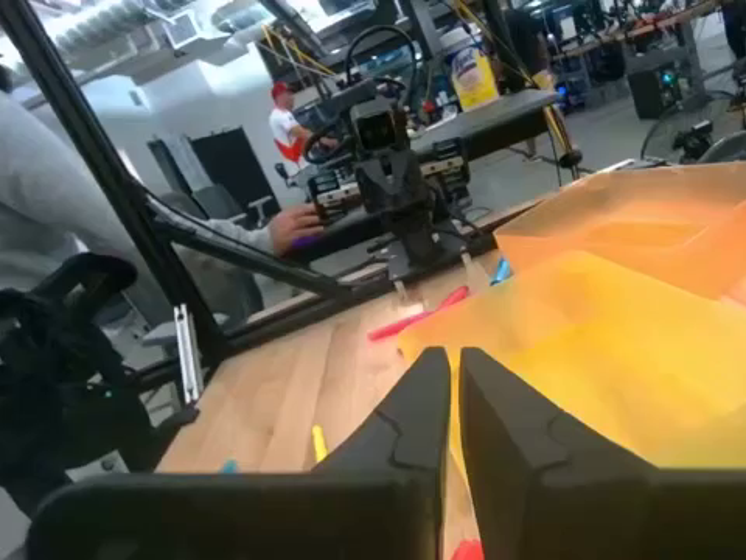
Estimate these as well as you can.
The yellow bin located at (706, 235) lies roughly 375 mm from the fingertips.
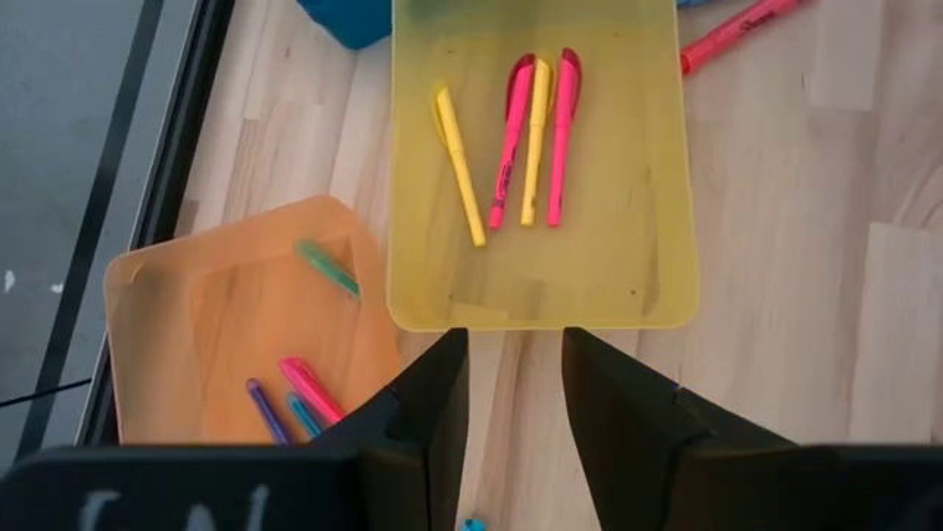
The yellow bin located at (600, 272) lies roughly 252 mm from the fingertips.
